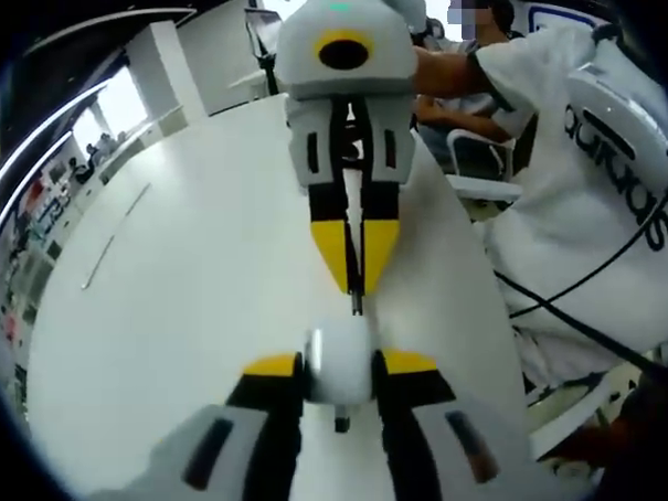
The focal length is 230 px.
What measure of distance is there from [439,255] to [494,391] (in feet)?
0.370

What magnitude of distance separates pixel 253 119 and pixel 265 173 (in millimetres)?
316

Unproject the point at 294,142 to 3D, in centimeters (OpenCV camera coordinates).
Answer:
(-2.6, -6.9, 13.8)

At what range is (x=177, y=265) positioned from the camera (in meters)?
0.222

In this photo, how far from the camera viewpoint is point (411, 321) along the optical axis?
0.146 m

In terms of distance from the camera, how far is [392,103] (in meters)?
0.123

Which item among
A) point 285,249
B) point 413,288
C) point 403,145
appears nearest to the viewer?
point 403,145

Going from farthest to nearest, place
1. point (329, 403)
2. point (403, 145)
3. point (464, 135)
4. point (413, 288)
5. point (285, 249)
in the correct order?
point (464, 135) > point (285, 249) > point (413, 288) > point (403, 145) > point (329, 403)

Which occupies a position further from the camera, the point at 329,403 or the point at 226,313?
the point at 226,313

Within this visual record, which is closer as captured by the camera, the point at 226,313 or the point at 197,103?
the point at 226,313

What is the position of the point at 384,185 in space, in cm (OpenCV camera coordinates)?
(3.1, -3.9, 13.5)

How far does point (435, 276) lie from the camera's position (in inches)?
6.37

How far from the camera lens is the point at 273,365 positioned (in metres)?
0.094

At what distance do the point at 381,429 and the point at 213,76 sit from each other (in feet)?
19.102

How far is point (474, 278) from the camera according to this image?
15.3 centimetres

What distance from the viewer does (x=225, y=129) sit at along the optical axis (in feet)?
1.642

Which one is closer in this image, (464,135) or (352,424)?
(352,424)

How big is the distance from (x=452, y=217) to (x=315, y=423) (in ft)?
0.650

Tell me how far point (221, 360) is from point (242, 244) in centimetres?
11.5

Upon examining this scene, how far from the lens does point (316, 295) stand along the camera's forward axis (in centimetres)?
17.2

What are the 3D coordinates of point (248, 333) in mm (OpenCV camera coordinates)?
(-64, 63, 161)

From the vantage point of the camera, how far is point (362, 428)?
0.356 ft

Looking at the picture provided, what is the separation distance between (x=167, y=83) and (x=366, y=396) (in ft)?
15.606
